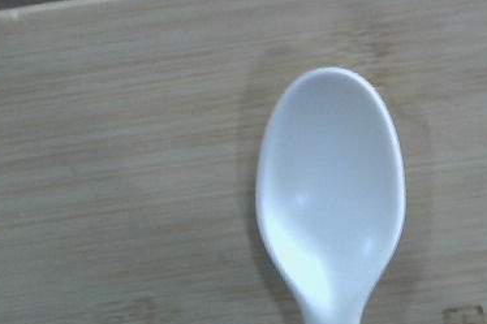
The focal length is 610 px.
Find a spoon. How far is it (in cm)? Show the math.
Location: (330, 219)
Opposite edges: (264, 247), (396, 247)
Span in the image = 396 - 264 = 132 px
Physical span ≈ 3.0 cm
Depth = focal length · physical span / span in the image = 610 · 3.0 / 132 = 13.9 cm
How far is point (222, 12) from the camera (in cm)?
13.8
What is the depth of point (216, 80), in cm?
14.0
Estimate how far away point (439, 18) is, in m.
0.138
